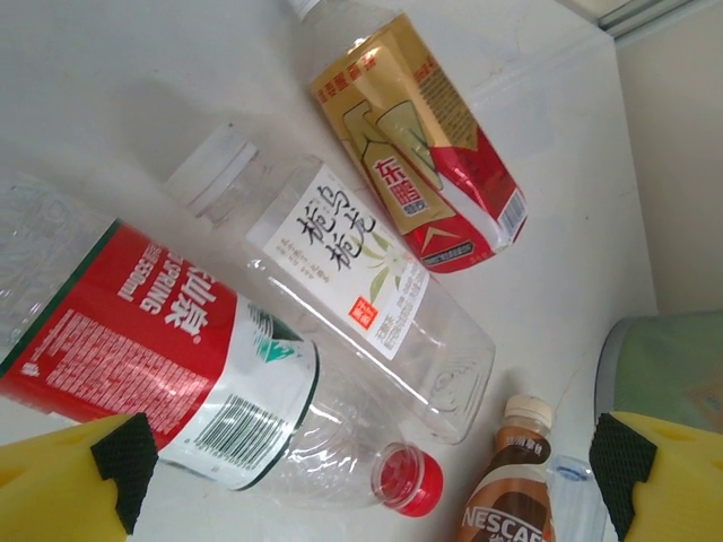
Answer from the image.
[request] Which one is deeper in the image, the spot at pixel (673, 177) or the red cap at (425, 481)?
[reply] the spot at pixel (673, 177)
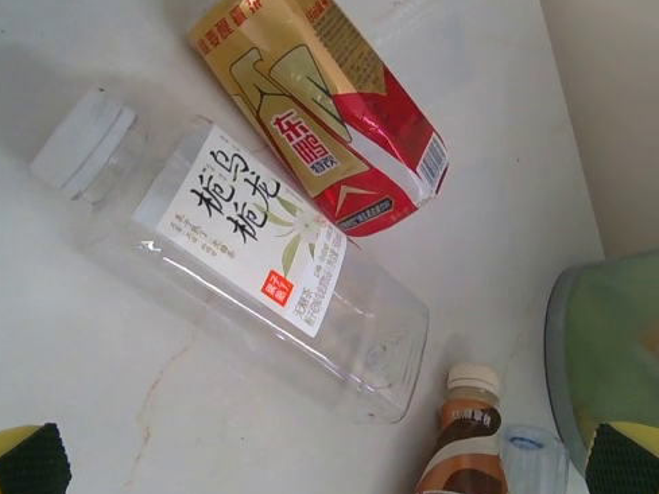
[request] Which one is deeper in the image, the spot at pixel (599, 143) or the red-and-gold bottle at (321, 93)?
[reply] the spot at pixel (599, 143)
